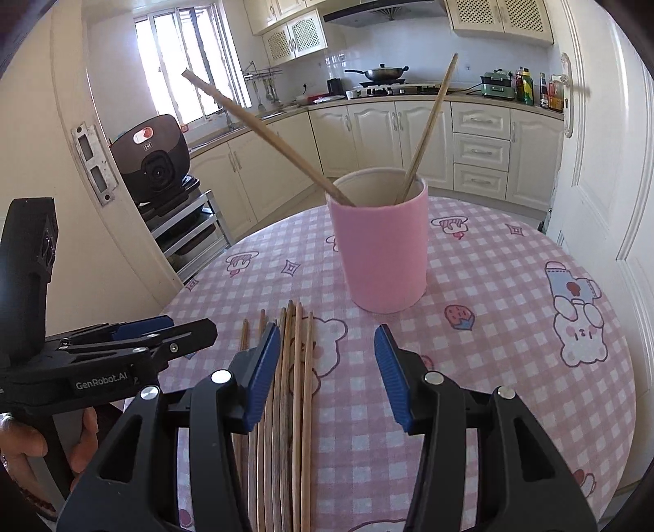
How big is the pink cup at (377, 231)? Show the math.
Actual size: about 13.1 cm
Edges: (377, 168), (379, 313)
Size in pixels = sqrt((379 - 377)^2 + (313 - 168)^2) = 145 px
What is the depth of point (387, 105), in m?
1.488
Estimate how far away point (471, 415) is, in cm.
6.2
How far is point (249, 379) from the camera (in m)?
0.079
